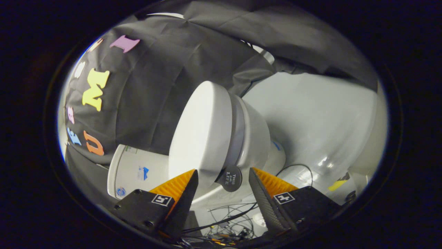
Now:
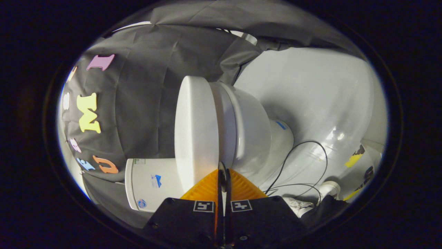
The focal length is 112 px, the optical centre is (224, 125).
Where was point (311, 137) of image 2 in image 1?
[303, 161]
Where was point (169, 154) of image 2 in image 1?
[161, 151]
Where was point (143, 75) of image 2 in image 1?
[158, 68]
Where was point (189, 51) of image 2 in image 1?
[209, 56]
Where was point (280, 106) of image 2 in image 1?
[279, 128]
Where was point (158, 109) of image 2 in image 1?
[162, 105]
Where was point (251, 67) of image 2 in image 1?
[262, 85]
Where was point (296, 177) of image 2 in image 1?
hidden
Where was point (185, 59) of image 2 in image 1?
[202, 63]
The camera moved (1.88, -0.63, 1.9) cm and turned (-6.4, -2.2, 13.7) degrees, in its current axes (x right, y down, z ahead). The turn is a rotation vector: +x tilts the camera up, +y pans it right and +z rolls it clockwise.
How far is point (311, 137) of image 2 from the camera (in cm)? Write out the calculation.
Same point in image 1: (303, 161)
Lens distortion: too large to triangulate
Depth by eye ≈ 36.2 cm
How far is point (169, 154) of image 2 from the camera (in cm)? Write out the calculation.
Same point in image 1: (161, 151)
Lens distortion: too large to triangulate
Depth by eye ≈ 110.8 cm
